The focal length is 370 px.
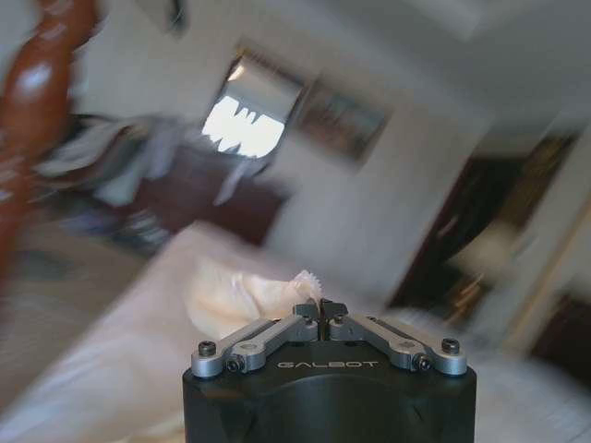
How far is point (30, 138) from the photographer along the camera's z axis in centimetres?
45.2

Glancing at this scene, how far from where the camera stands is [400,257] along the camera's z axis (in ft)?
12.871

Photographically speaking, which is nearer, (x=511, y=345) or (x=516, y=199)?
(x=511, y=345)

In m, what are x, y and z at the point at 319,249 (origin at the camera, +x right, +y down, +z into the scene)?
(0.226, 0.249, 3.766)

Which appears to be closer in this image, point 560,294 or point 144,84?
point 560,294

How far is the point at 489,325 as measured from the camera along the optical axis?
2.589 metres

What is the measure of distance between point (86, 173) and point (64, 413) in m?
2.554

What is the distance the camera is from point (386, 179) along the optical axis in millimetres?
3734

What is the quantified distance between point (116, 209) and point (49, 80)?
3234 mm

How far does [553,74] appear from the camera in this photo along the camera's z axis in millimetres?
2580

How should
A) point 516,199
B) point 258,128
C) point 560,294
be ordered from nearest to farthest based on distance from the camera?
point 560,294 → point 516,199 → point 258,128

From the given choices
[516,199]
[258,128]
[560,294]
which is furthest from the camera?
[258,128]

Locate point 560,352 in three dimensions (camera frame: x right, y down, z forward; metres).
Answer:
(1.465, 0.710, 2.019)

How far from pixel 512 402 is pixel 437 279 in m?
2.544

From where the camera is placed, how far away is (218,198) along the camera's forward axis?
9.923 ft

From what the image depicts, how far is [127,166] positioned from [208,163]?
2.627 ft

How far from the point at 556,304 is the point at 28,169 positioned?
2.574m

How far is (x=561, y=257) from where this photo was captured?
231.7 cm

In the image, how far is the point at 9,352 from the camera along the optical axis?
1.328m

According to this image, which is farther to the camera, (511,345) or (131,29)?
(131,29)

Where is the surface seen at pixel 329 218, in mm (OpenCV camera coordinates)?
(318, -74, 3722)

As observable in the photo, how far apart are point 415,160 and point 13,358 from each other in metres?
3.501

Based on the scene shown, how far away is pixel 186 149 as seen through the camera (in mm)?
2922
